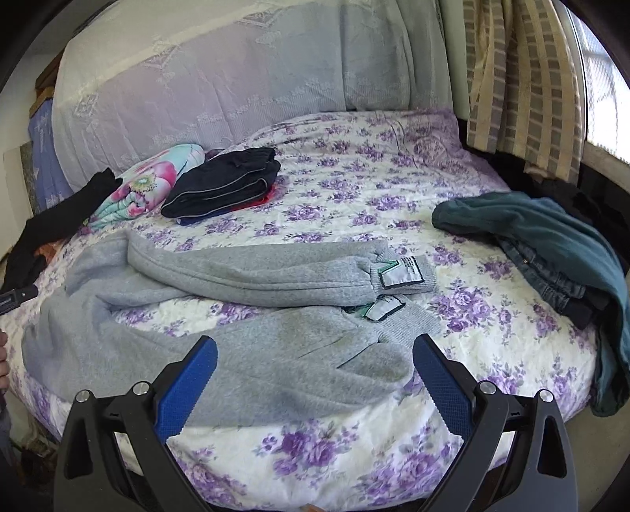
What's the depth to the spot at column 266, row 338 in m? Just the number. 0.217
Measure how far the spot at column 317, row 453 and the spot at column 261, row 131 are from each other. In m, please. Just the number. 0.945
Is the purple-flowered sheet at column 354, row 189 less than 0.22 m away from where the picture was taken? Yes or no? no
